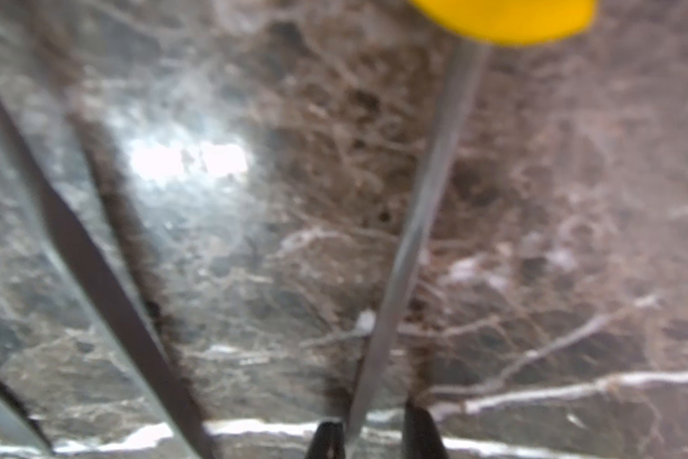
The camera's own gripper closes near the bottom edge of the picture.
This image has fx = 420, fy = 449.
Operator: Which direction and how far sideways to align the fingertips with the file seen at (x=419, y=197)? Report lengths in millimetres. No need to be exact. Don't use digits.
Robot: Four millimetres right.
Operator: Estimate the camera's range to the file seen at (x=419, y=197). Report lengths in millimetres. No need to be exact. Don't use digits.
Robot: Sixty millimetres.
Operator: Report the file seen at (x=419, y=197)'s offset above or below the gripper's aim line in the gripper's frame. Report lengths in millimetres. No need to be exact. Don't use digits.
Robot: Sixty-two millimetres up.
